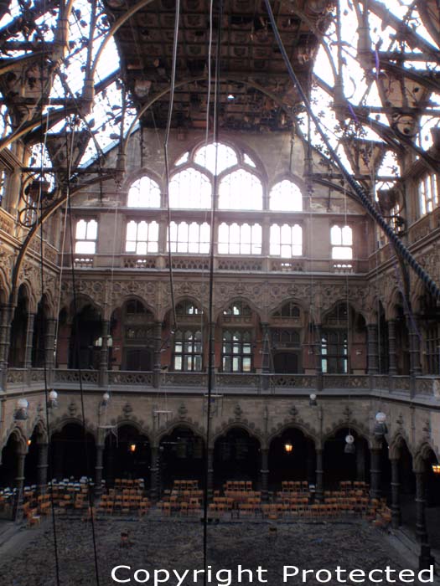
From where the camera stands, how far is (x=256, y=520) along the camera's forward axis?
61.7ft

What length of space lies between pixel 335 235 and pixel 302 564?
15094mm

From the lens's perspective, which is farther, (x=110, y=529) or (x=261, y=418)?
(x=261, y=418)

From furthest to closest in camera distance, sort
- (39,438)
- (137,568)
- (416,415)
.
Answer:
(39,438)
(416,415)
(137,568)

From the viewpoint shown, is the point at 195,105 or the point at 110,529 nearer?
the point at 110,529

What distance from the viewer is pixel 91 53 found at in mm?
12625

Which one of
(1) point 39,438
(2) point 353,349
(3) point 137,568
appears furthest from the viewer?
(2) point 353,349

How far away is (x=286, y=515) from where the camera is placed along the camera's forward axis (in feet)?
63.5

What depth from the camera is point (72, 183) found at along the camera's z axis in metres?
21.6

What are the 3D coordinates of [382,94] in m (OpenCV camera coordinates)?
(4.82, -5.90, 14.86)

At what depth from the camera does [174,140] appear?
2511 centimetres

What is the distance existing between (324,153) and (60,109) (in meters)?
12.8

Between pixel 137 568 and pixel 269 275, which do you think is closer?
pixel 137 568

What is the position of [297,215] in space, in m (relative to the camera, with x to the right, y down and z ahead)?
(3.75, -3.77, 24.39)

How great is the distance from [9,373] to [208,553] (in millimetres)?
9159

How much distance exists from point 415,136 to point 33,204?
48.3 ft

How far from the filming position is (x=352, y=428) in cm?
2133

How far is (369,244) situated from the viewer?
938 inches

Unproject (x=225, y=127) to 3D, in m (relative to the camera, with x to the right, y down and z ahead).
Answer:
(0.25, -8.23, 24.94)

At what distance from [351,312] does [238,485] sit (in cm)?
968

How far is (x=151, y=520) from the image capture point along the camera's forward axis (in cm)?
1858

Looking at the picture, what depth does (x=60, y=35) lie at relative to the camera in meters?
11.4

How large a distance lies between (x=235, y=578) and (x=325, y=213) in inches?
652
